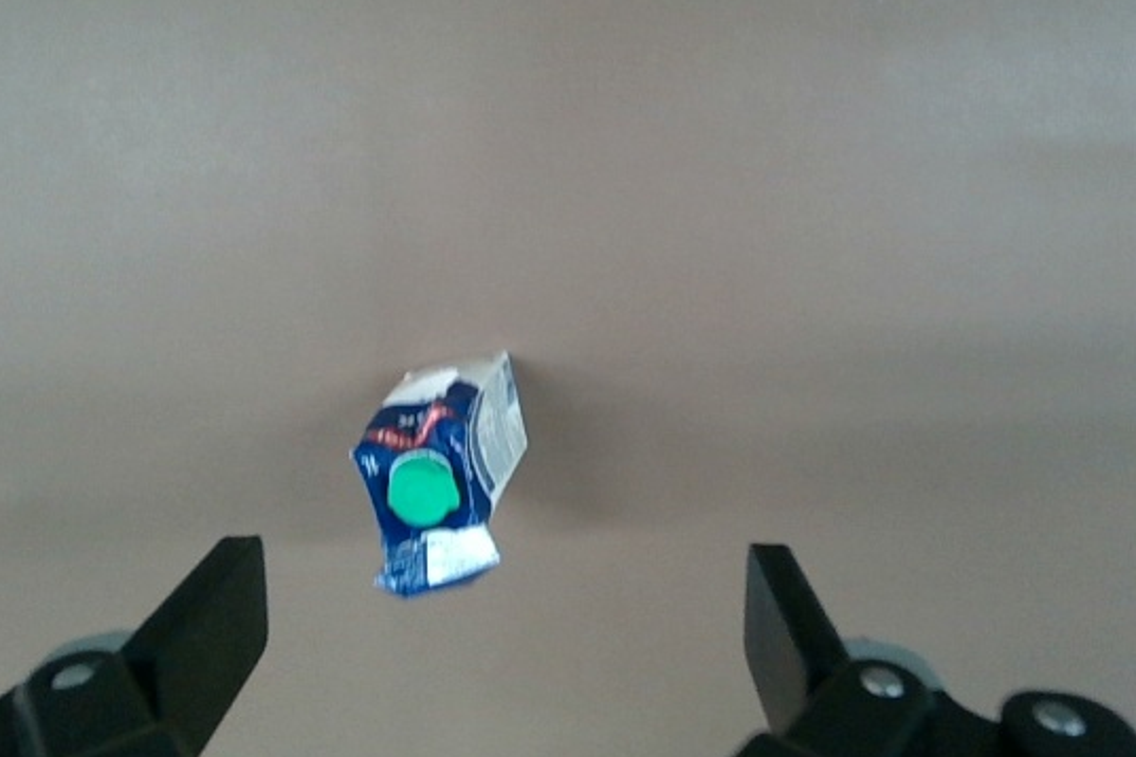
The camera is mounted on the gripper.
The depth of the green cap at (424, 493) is 40 cm.
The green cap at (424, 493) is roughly 4 cm across.
